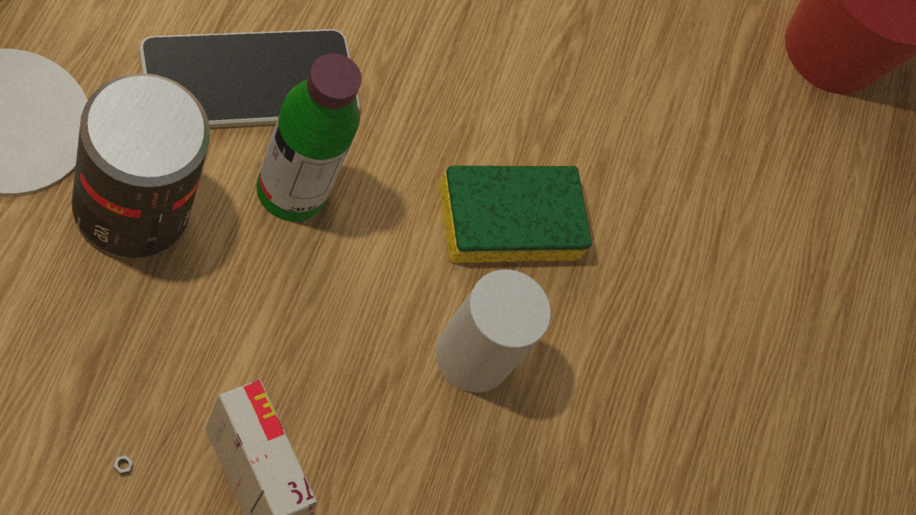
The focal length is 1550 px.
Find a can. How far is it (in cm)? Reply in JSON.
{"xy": [138, 164], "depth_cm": 88.2}
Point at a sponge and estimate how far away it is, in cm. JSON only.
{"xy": [514, 214], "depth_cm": 103.3}
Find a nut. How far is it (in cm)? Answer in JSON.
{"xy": [122, 459], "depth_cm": 91.9}
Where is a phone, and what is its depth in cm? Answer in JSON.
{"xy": [240, 69], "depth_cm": 104.2}
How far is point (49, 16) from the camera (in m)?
1.029
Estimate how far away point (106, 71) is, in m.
1.024
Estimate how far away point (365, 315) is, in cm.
100.3
